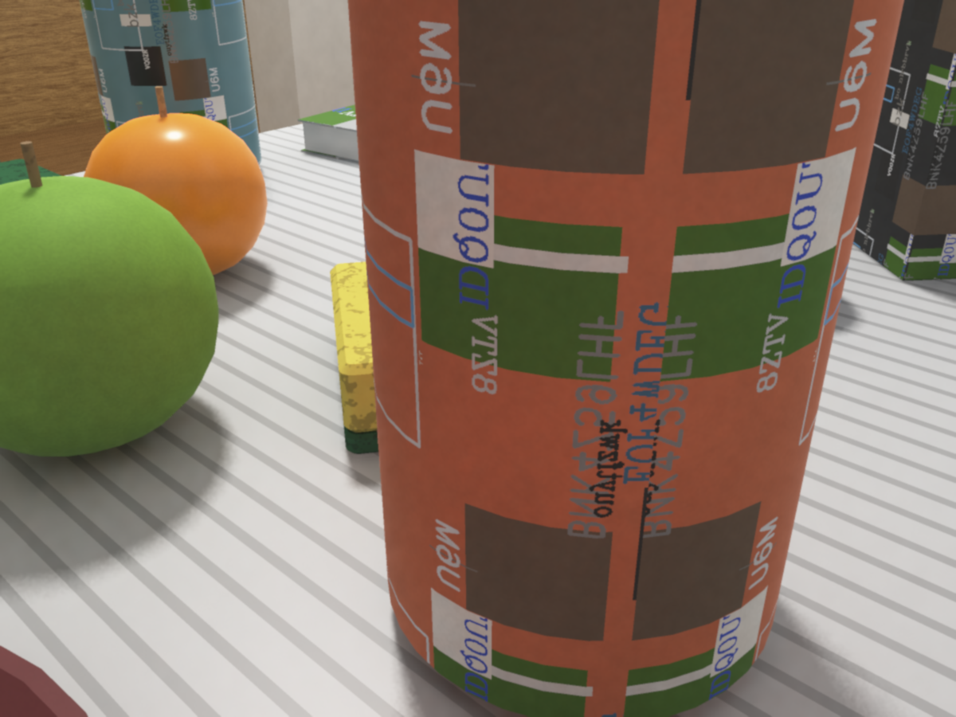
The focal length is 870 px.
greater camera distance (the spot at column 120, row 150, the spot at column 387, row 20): The spot at column 120, row 150.
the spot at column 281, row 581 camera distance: 0.18 m.
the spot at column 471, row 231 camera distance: 0.11 m.
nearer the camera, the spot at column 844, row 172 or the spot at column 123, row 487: The spot at column 844, row 172.
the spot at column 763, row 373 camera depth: 0.12 m.
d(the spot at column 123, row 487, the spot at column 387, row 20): 0.15 m.
